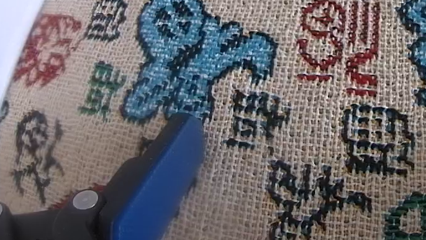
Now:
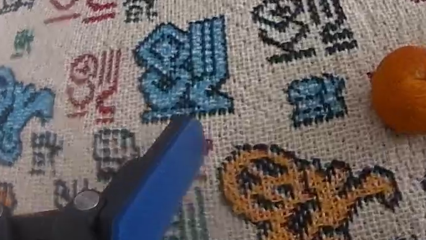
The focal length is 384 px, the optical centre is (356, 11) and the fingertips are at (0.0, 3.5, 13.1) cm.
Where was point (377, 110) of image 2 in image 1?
out of view
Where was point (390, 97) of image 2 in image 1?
out of view
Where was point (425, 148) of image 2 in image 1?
out of view
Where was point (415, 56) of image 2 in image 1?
out of view
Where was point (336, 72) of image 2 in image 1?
out of view
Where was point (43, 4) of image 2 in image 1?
out of view
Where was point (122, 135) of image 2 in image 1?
[389, 116]
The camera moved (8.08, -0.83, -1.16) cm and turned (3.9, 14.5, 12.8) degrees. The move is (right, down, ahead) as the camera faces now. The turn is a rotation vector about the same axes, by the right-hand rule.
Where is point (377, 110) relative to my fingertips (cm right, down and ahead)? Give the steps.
In image 1: out of view, so can't triangulate
Depth by eye ≈ 13.2 cm
Right of the camera = (x - centre x) × depth / focal length = (377 - 356) × 13.2 / 384 = 0.7 cm
Down from the camera = (y - centre y) × depth / focal length = (110 - 11) × 13.2 / 384 = 3.4 cm
From the fingertips = (right, down, depth) - fingertips = (0.7, 3.4, 13.2) - (0.0, 3.5, 13.1) = (0.7, -0.1, 0.1) cm
Between the fingers? yes
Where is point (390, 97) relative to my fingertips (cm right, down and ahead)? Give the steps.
In image 1: out of view, so can't triangulate
Depth by eye ≈ 12.5 cm
Right of the camera = (x - centre x) × depth / focal length = (390 - 356) × 12.5 / 384 = 1.1 cm
Down from the camera = (y - centre y) × depth / focal length = (97 - 11) × 12.5 / 384 = 2.8 cm
From the fingertips = (right, down, depth) - fingertips = (1.1, 2.8, 12.5) - (0.0, 3.5, 13.1) = (1.1, -0.7, -0.6) cm
Between the fingers? yes
